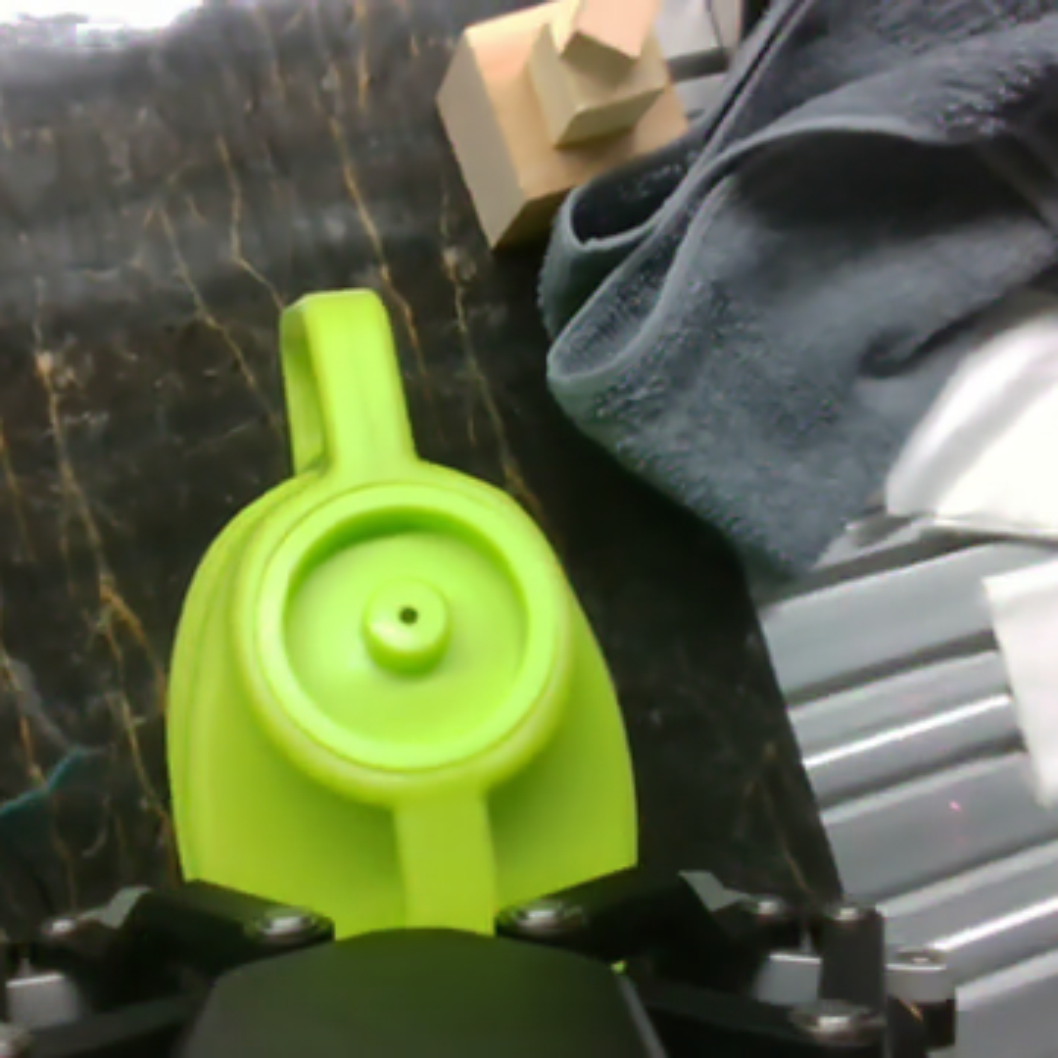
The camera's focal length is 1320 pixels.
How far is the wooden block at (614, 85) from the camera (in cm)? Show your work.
True size ≈ 4.3 cm
Endpoints: (533, 85), (668, 85)
Size in the image = 668 - 533 = 135 px
Distance from the camera = focal length * true size / size in the image = 1320 * 4.3 / 135 = 42.0 cm
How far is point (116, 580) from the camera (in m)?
0.45
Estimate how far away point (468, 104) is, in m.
0.45
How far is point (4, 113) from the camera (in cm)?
45.6
